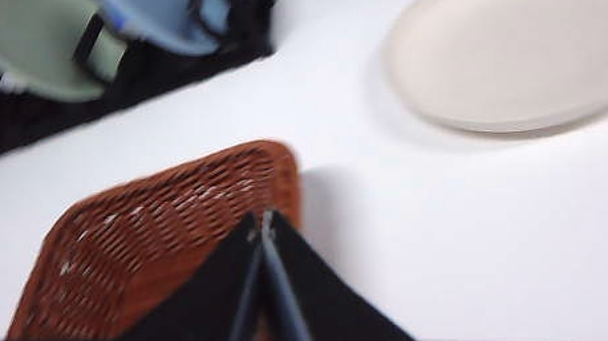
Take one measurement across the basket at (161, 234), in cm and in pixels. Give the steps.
True size ≈ 20.8 cm
Edges: (12, 319), (293, 152)
Apparent size = √((293 - 12)² + (319 - 152)²) = 327 px
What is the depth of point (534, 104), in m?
0.39
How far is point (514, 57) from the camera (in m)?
0.43
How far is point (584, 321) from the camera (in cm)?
28.8
